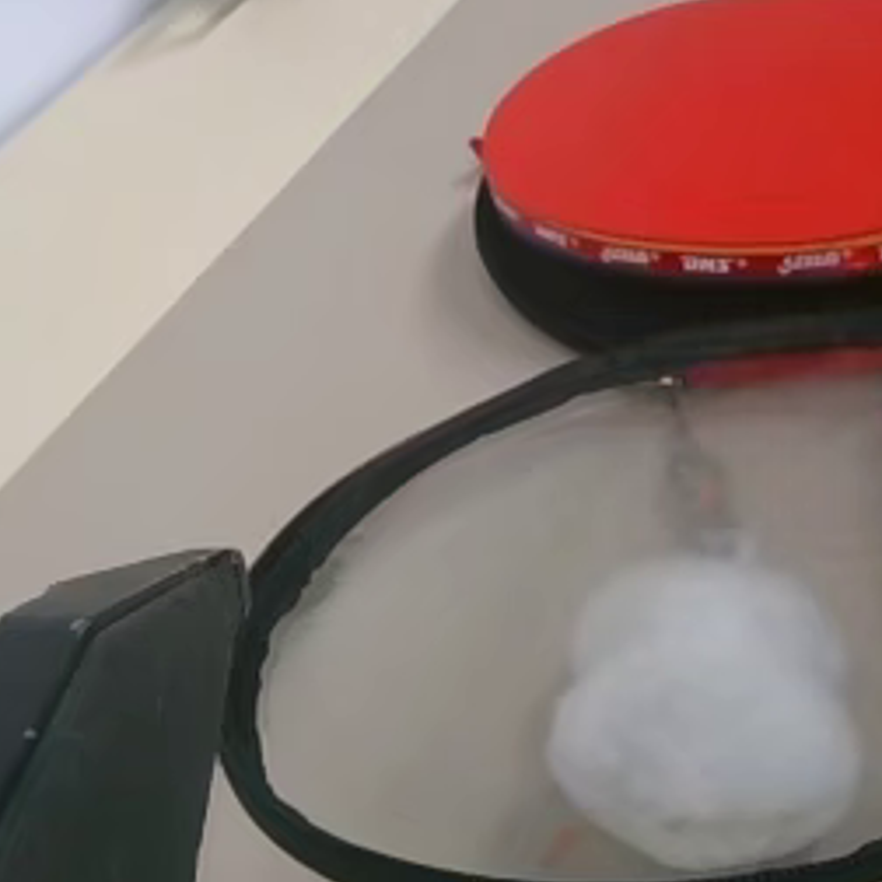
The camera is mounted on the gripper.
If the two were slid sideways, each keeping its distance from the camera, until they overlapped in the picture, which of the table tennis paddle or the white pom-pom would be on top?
The white pom-pom.

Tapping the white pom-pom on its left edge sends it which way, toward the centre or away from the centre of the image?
Away from the centre.

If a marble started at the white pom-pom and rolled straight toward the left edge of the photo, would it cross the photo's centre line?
Yes.

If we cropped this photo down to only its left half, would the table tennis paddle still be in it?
No.

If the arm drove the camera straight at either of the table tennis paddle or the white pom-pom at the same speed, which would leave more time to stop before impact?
The table tennis paddle.

